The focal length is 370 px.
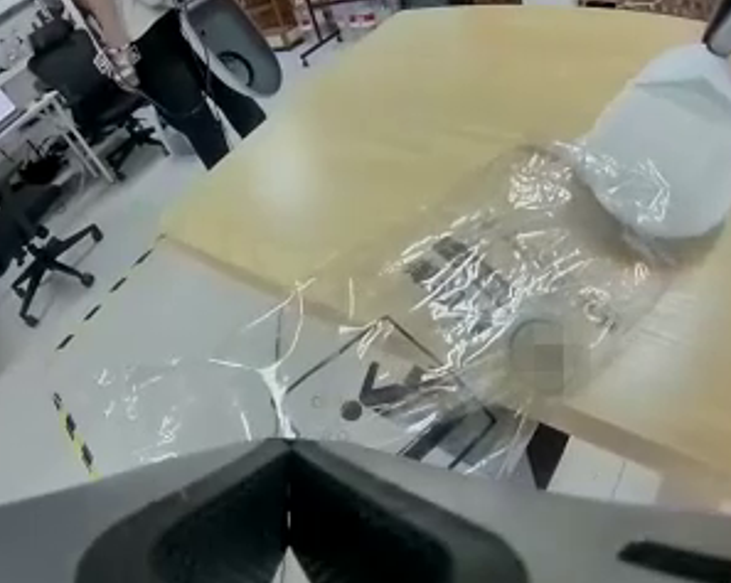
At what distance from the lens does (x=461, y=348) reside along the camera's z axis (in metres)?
0.207

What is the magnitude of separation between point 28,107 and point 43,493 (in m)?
2.205

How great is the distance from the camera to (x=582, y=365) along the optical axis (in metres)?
0.183

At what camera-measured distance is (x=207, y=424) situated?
994 millimetres

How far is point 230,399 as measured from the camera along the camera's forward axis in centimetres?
103.5

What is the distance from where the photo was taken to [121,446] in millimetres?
978

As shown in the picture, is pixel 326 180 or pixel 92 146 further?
pixel 92 146

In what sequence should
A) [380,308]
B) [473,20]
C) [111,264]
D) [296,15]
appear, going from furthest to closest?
[296,15] → [111,264] → [473,20] → [380,308]

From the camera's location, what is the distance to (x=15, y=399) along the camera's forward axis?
1.137 m

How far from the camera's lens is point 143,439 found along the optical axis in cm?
98.4

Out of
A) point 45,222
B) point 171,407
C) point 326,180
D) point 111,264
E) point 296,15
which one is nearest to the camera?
point 326,180

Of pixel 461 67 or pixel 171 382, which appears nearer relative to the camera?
pixel 461 67

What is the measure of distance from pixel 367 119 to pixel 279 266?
0.203 metres

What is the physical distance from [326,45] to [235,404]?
9.470 ft

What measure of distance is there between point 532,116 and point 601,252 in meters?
0.165

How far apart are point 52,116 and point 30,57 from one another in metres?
0.487

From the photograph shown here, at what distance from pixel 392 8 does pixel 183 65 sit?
1.779 metres

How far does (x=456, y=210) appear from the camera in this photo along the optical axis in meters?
0.265

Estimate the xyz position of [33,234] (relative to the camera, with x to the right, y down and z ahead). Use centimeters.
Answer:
(-146.4, -23.7, 123.0)

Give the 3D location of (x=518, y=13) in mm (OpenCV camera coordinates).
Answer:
(254, -416, 483)

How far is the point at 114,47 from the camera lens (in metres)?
0.958

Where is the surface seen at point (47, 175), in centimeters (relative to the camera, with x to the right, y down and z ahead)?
(-238.1, -87.2, 209.1)

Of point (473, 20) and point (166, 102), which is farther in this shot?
point (166, 102)
